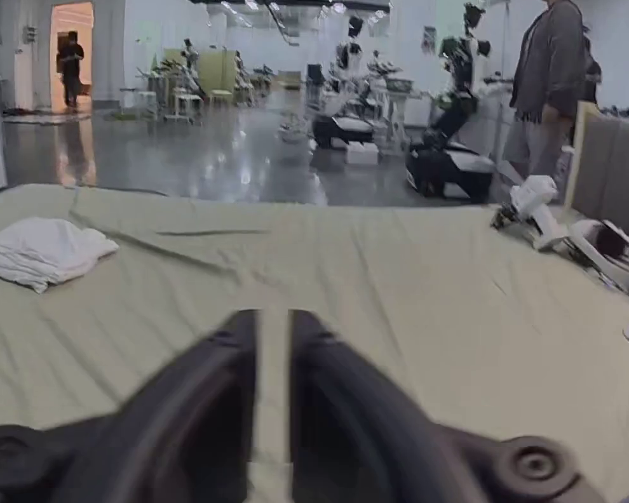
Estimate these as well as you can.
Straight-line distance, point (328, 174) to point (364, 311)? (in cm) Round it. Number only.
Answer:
264
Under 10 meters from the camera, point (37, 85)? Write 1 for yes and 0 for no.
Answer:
1
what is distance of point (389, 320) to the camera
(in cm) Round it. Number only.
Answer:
59
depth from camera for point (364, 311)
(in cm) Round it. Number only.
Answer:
61
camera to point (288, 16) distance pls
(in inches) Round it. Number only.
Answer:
237
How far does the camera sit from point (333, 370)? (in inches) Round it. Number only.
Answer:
3
